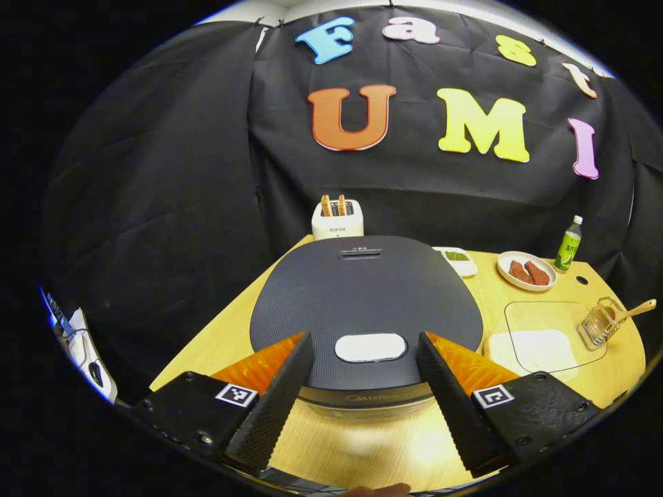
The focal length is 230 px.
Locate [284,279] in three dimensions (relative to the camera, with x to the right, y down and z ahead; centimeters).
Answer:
(-4.7, 3.4, 21.5)

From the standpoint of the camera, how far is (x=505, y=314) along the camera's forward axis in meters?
0.332

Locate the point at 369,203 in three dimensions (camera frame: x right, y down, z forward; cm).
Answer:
(13.0, -17.7, 74.2)

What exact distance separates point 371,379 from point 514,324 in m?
0.392

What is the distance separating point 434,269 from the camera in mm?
201

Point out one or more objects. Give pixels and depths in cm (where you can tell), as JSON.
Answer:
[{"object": "dark rice cooker", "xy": [362, 296], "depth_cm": 17.9}, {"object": "wooden spoon", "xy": [635, 311]}, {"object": "white toaster", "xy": [337, 219], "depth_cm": 49.3}, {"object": "green bottle", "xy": [568, 243]}, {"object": "clear chopstick holder", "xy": [597, 324]}, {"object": "wooden table", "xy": [375, 442]}]

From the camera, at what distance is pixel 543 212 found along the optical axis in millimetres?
507

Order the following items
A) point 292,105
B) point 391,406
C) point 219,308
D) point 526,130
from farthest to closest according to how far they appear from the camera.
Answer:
point 219,308
point 292,105
point 526,130
point 391,406

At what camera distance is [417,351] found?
12.0 centimetres

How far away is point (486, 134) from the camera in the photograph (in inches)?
19.51

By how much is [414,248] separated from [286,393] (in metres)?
0.217

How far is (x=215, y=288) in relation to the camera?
0.796m

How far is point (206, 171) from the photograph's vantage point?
0.656m

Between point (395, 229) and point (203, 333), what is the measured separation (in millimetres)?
691

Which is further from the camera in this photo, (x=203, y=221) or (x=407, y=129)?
(x=203, y=221)

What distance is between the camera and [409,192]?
680mm

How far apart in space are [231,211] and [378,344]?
803mm

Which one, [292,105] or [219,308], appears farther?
[219,308]
